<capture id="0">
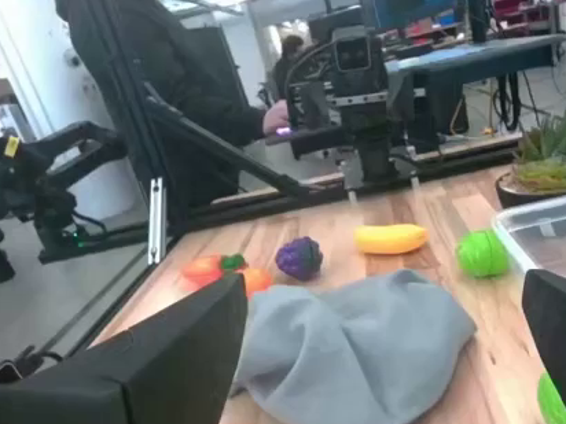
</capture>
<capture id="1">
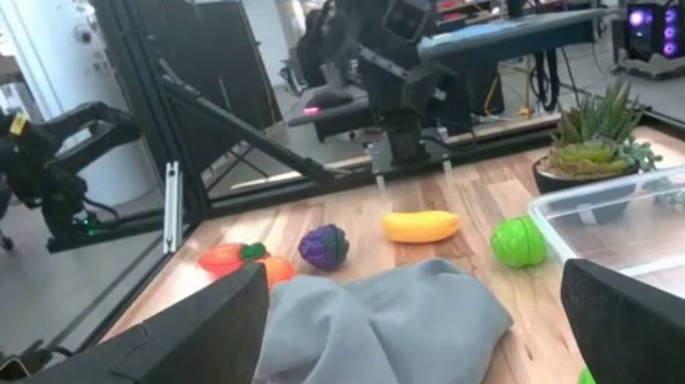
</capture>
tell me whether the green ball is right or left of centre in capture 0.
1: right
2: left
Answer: 1: right
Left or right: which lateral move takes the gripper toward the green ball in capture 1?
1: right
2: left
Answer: 1: right
